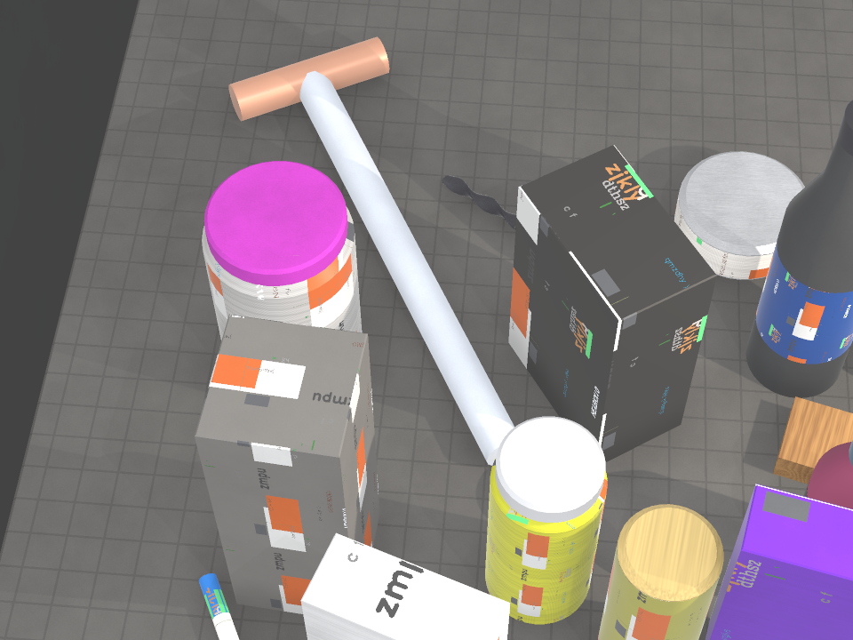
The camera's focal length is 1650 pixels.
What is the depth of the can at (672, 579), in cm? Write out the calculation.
Physical size ~ 5.2 cm
Endpoints: (612, 567), (716, 588)
Size in pixels = sqrt((716 - 612)**2 + (588 - 567)**2) = 106 px
Distance from the camera = focal length * physical size / size in pixels = 1650 * 5.2 / 106 = 80.9 cm
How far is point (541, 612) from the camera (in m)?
0.918
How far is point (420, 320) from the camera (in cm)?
103.0
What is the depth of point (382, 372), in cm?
103.3
